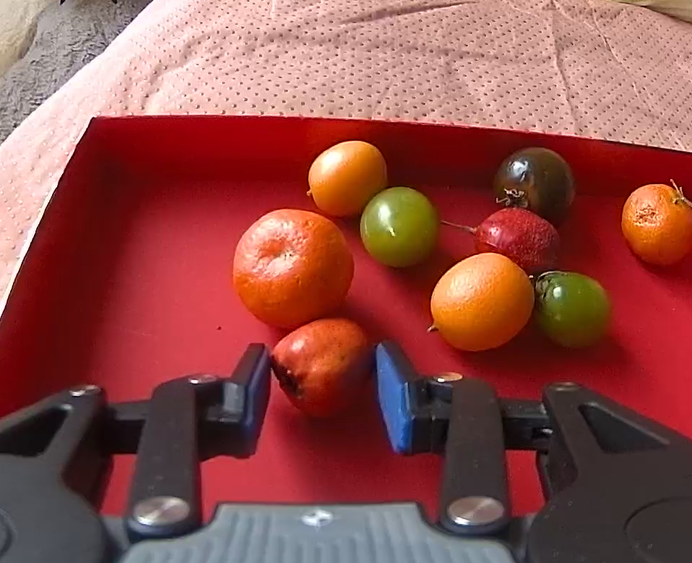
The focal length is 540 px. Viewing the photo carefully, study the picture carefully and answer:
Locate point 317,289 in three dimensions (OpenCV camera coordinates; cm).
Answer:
(-0.9, 0.3, 17.2)

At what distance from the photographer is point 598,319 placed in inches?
7.25

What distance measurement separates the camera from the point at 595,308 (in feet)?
0.603

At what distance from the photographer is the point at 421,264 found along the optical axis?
216 mm

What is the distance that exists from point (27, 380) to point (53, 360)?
0.045 ft

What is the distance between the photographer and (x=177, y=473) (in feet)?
0.228

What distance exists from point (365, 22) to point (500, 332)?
23.5 centimetres

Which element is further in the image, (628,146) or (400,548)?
(628,146)

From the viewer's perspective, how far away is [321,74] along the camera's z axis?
0.285 m

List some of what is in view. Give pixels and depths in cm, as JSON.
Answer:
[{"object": "large orange", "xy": [292, 267], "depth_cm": 17.0}, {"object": "red tray", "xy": [139, 244], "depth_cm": 20.8}, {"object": "small red fruit", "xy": [321, 363], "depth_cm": 15.6}]

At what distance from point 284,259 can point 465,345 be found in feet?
0.225

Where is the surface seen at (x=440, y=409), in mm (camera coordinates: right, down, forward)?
(20, 27, 108)

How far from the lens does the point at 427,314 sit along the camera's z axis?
0.203 metres

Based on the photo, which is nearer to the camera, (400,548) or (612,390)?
(400,548)

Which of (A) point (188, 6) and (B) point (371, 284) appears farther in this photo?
(A) point (188, 6)

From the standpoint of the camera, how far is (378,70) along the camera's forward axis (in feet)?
0.969

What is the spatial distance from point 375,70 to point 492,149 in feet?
0.338

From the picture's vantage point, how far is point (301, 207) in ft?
0.744
